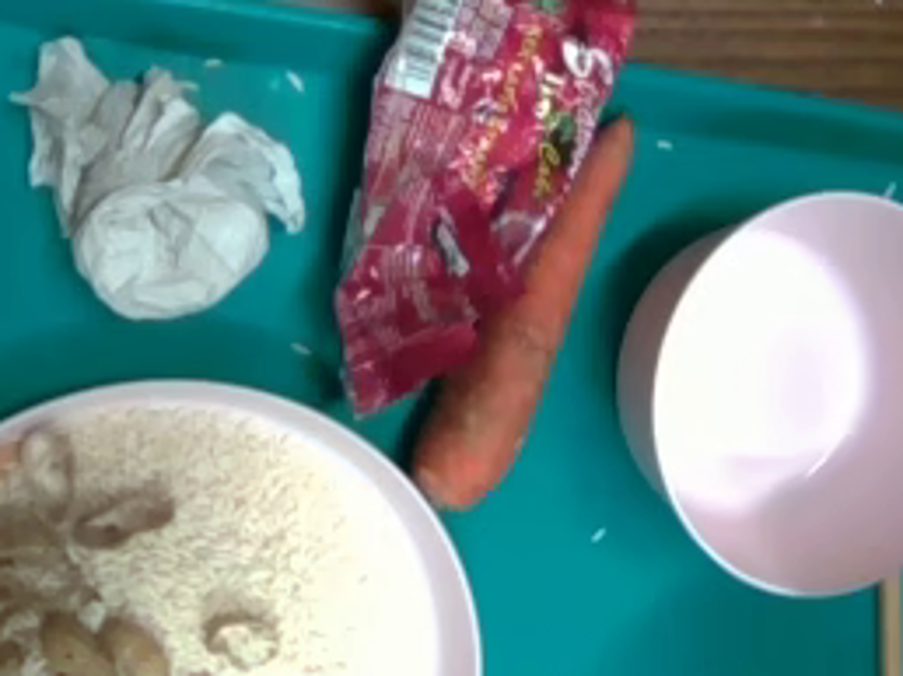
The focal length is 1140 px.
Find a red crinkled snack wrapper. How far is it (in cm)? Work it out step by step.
Location: (502, 64)
Opposite edges: (365, 151), (543, 226)
Size in pixels = sqrt((543 - 365)^2 + (226 - 151)^2) = 193 px
Actual size: about 5.7 cm
Depth = focal length * actual size / size in pixels = 1140 * 5.7 / 193 = 33.7 cm
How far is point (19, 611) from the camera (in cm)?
31.0
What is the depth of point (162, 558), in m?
0.32
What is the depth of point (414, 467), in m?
0.33
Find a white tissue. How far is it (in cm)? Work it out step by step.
Location: (169, 187)
Opposite edges: (33, 121), (257, 265)
Size in pixels = sqrt((257 - 33)^2 + (265 - 121)^2) = 266 px
Actual size: about 7.1 cm
Depth = focal length * actual size / size in pixels = 1140 * 7.1 / 266 = 30.4 cm
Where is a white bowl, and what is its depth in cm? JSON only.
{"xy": [806, 373], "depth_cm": 38.1}
